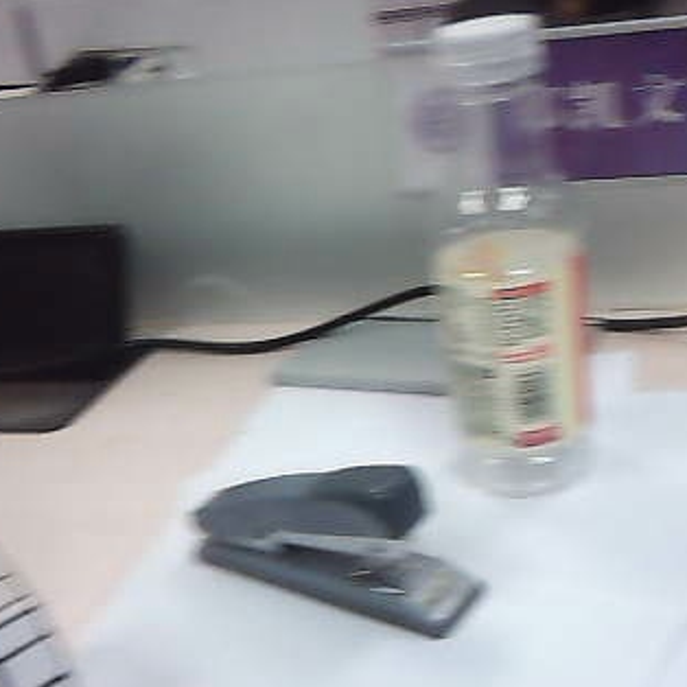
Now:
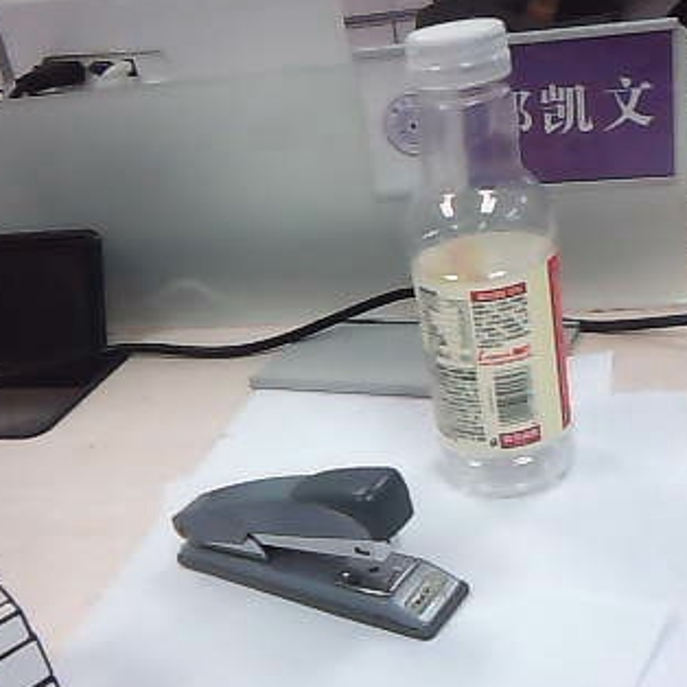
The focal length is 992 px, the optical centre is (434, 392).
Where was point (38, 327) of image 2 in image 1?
[61, 321]
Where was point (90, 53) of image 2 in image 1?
[123, 48]
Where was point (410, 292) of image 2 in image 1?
[431, 289]
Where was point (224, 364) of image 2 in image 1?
[244, 360]
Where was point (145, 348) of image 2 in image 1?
[165, 344]
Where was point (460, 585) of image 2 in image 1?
[476, 584]
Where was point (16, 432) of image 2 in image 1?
[35, 426]
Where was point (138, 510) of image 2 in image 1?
[156, 506]
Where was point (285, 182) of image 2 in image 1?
[306, 179]
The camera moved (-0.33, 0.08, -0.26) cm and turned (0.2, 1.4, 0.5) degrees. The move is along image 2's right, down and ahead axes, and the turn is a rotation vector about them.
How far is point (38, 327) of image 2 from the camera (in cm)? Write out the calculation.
In image 1: (61, 321)
Lens distortion: small
Without the rotation = (61, 321) rotated by (-0.2, -1.4, -0.5) degrees = (33, 327)
Disparity in x = 33 - 38 = -5 px, too small to triangulate
Depth by eye ~ 67.1 cm
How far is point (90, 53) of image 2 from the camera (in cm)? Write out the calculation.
In image 1: (123, 48)
Lens distortion: small
Without the rotation = (123, 48) rotated by (-0.2, -1.4, -0.5) degrees = (94, 52)
Disparity in x = 94 - 90 = 4 px, too small to triangulate
Depth by eye ~ 78.3 cm
